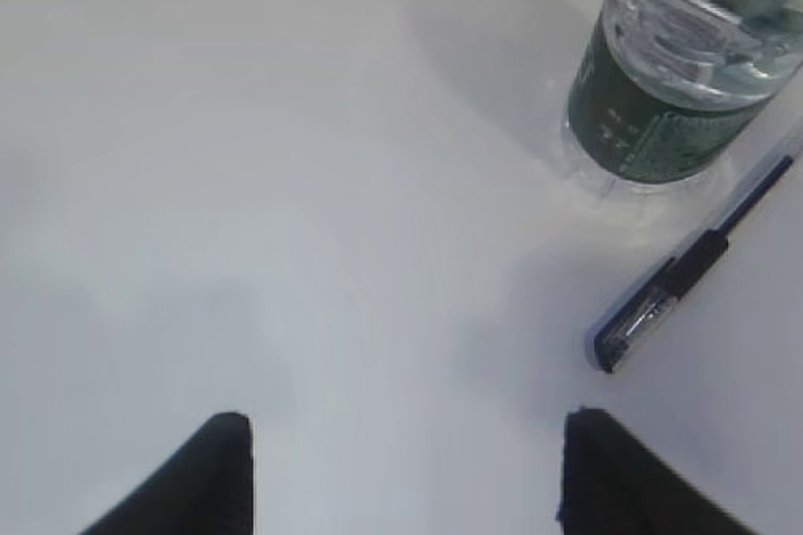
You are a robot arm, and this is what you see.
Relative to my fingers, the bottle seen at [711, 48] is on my right.
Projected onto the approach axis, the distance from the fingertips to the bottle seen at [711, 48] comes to 11.2 cm.
